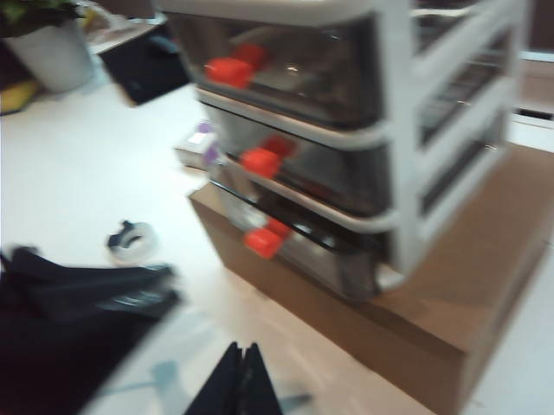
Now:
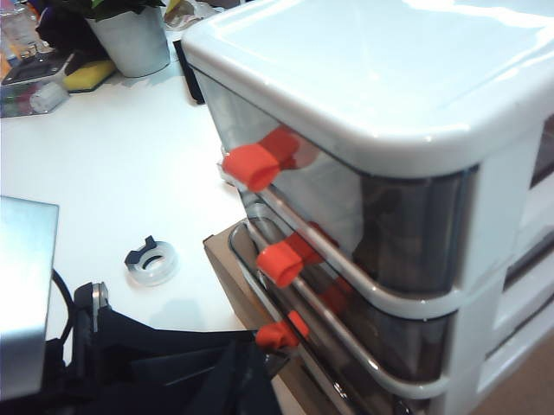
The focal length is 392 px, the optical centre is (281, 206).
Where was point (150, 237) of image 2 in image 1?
[126, 221]
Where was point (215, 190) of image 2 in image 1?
[175, 173]
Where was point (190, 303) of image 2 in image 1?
[179, 266]
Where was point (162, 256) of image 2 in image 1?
[141, 236]
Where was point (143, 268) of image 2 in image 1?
[125, 248]
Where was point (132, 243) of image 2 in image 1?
[107, 232]
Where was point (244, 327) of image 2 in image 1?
[233, 271]
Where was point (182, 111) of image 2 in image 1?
[122, 113]
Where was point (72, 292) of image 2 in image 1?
hidden
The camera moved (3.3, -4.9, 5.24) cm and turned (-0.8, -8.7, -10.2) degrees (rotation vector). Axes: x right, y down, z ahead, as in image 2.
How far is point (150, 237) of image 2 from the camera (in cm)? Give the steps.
Match in image 1: (126, 221)
Lens distortion: small
Corrected for the turn = (126, 221) rotated by (0.8, 8.7, 10.2) degrees = (191, 194)
Parallax in y = 194 - 237 = -43 px
Pixels from centre = 194 - 206 = -12 px
Depth = (focal length * move down - pixels from centre * move ahead) / parallax = (392 * (-4.9) - (-12) * 5.24) / (-43) = (-1920.8 - (-62.88)) / (-43) = -1857.92 / (-43) = 43.2 cm
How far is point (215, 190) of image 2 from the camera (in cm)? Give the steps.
Match in image 1: (175, 173)
Lens distortion: small
Corrected for the turn = (175, 173) rotated by (0.8, 8.7, 10.2) degrees = (244, 156)
Parallax in y = 156 - 190 = -34 px
Pixels from centre = 156 - 206 = -50 px
Depth = (focal length * move down - pixels from centre * move ahead) / parallax = (392 * (-4.9) - (-50) * 5.24) / (-34) = (-1920.8 - (-262)) / (-34) = -1658.8 / (-34) = 48.8 cm
